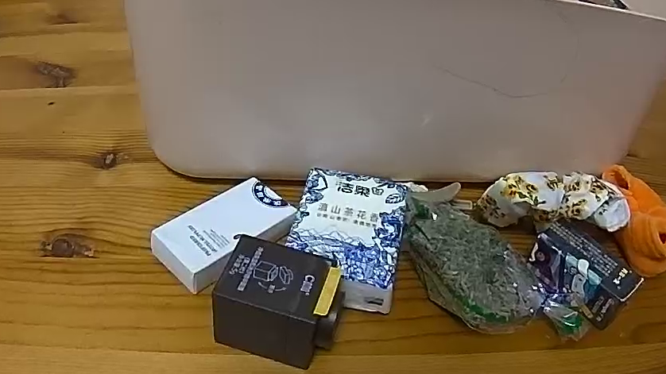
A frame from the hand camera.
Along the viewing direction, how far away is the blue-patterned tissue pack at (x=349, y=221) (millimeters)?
251 mm
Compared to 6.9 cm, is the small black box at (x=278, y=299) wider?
no
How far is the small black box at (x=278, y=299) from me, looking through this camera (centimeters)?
21.0 cm
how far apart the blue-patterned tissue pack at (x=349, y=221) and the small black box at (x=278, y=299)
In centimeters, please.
5.9 cm
